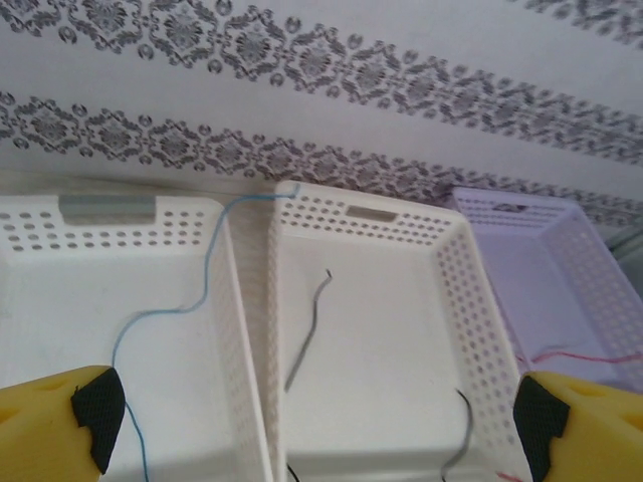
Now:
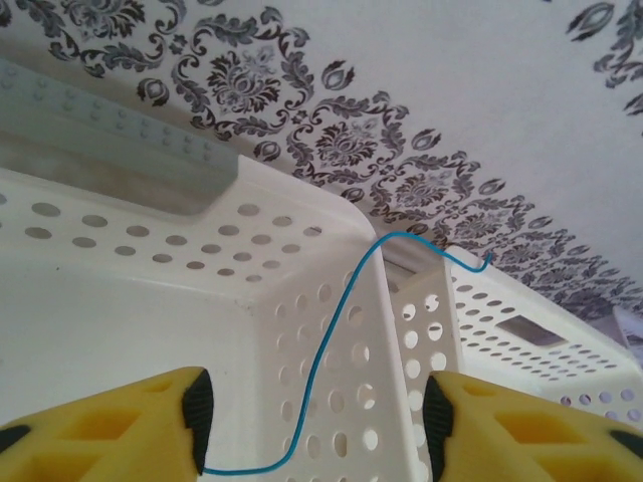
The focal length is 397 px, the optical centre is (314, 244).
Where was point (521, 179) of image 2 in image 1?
[319, 138]
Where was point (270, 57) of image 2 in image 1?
[178, 133]
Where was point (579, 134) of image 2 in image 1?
[321, 112]
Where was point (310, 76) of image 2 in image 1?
[196, 133]
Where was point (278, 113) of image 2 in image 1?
[194, 150]
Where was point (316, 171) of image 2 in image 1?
[226, 167]
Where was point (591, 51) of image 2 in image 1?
[289, 86]
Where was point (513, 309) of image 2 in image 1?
[344, 203]
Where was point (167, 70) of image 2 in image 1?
[147, 150]
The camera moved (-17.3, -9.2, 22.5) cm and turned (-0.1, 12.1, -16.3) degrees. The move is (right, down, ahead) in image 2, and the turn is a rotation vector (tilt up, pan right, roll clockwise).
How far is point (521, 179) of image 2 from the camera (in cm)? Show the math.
Match in image 1: (319, 138)
Lens distortion: small
Corrected for the turn = (319, 138) rotated by (0.1, -12.1, 16.3) degrees = (266, 130)
Parallax in x = 266 - 521 = -255 px
Pixels from centre = 266 - 314 = -48 px
Depth = (focal length * move right - pixels from centre * move ahead) / parallax = (397 * (-17.3) - (-48) * 22.5) / (-255) = (-6868.1 - (-1080)) / (-255) = -5788.1 / (-255) = 22.7 cm
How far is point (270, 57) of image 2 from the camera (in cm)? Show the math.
Match in image 1: (178, 133)
Lens distortion: small
Corrected for the turn = (178, 133) rotated by (0.1, -12.1, 16.3) degrees = (119, 72)
Parallax in x = 119 - 270 = -151 px
Pixels from centre = 119 - 314 = -195 px
Depth = (focal length * move right - pixels from centre * move ahead) / parallax = (397 * (-17.3) - (-195) * 22.5) / (-151) = (-6868.1 - (-4387.5)) / (-151) = -2480.6 / (-151) = 16.4 cm
